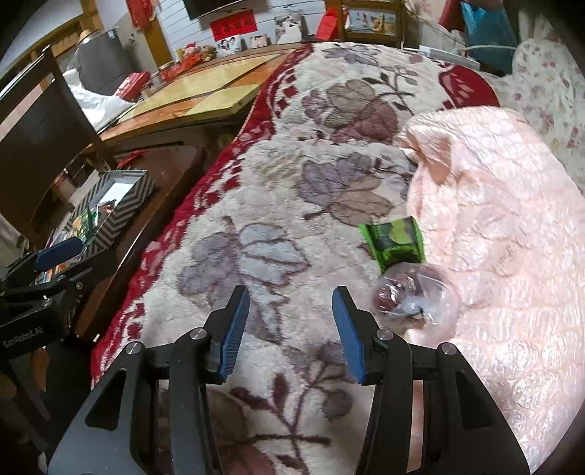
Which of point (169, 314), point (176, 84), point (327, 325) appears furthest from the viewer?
point (176, 84)

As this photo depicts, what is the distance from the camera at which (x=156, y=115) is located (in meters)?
0.605

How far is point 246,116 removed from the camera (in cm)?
50.7

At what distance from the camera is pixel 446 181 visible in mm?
197

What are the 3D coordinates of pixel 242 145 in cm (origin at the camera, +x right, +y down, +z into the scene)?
(-8.3, -16.2, 36.3)

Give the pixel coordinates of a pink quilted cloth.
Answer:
(505, 227)

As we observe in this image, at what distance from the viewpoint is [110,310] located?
0.755ft

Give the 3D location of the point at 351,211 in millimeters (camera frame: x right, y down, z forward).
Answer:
(70, -31, 247)

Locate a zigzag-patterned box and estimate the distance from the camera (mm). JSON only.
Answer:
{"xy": [126, 205], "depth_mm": 284}

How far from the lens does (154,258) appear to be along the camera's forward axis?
0.246m

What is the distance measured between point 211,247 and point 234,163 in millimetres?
160

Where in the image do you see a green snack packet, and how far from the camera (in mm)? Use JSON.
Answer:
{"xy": [397, 239], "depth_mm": 191}

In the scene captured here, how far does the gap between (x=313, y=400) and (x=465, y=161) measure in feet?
0.783

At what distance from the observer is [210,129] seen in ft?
1.782

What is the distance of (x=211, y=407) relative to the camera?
14.8 centimetres

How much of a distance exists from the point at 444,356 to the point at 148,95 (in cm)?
159.9

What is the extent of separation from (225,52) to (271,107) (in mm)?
1910

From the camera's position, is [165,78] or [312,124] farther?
[165,78]

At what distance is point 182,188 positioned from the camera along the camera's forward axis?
330 mm

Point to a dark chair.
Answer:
[44,121]

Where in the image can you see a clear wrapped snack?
[417,294]
